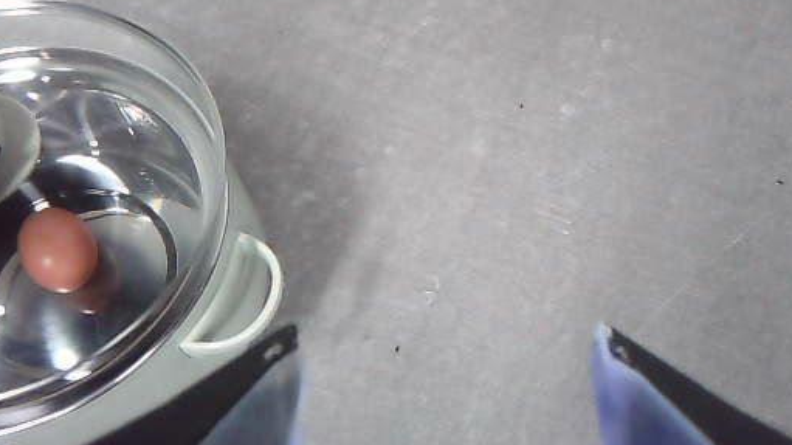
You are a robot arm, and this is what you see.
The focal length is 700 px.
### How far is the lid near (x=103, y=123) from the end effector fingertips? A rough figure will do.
Around 15 inches to the lid.

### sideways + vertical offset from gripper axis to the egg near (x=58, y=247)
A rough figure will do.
Shift 9 inches left and 4 inches down.

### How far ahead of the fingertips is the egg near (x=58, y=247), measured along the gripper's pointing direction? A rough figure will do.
Approx. 11 inches.

